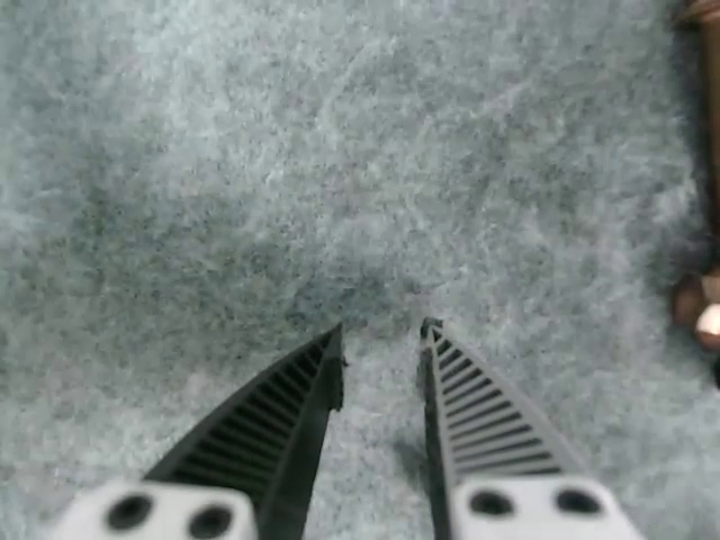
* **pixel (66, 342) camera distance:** 15 centimetres
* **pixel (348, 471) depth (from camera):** 14 centimetres
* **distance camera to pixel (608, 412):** 14 centimetres
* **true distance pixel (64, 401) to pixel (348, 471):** 9 centimetres
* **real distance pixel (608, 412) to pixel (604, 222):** 5 centimetres
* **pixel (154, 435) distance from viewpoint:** 15 centimetres
